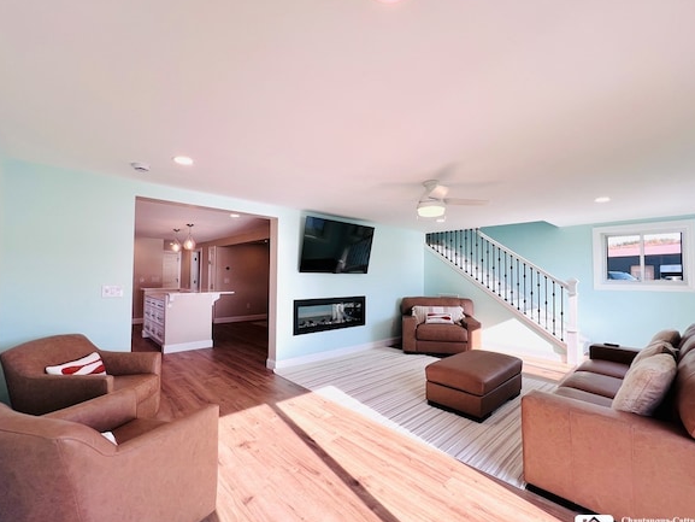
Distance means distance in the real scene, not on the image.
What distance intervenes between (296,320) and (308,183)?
2.23m

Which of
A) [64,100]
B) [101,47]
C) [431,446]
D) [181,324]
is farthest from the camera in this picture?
[181,324]

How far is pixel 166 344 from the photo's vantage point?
5.21 metres

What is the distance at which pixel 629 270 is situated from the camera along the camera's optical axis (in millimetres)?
5546

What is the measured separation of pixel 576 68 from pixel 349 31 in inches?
42.6

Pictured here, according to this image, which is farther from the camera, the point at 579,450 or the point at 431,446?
the point at 431,446

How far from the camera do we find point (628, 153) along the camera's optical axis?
246cm

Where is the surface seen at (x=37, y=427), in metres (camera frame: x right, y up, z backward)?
(-1.13, -0.61, -1.08)

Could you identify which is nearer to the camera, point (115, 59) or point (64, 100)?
point (115, 59)

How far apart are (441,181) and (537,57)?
1771 mm

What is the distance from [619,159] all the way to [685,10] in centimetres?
179

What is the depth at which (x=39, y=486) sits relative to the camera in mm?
1060

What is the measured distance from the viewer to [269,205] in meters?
4.30

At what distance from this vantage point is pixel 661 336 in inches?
117

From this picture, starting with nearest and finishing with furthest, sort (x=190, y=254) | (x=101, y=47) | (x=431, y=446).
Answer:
(x=101, y=47) < (x=431, y=446) < (x=190, y=254)

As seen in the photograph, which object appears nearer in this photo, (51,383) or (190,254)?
(51,383)

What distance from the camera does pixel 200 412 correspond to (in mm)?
1563

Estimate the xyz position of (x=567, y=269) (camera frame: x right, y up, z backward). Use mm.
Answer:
(4344, -175, -6023)

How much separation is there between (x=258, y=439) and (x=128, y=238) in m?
2.38

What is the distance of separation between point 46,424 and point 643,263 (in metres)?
7.66

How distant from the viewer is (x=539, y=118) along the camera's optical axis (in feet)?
6.22

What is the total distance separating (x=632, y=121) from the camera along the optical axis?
194cm

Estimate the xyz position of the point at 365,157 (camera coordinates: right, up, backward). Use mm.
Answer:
(147, 847, -2493)
